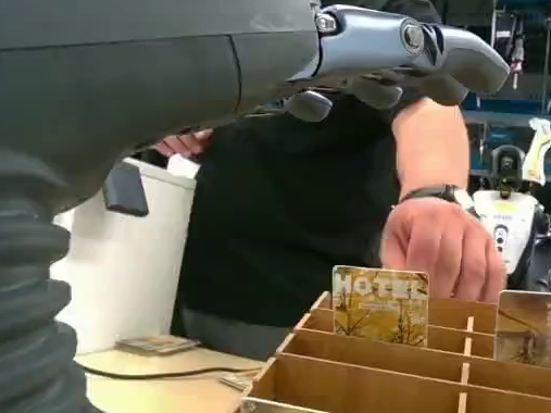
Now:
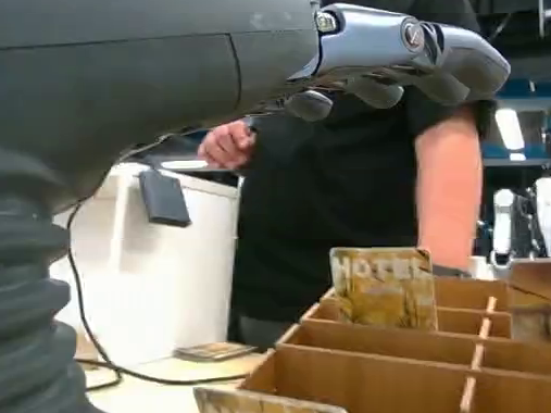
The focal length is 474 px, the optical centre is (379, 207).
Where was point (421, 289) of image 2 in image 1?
[416, 309]
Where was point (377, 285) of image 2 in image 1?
[375, 302]
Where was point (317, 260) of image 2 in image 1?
[276, 260]
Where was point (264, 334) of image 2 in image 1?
[207, 328]
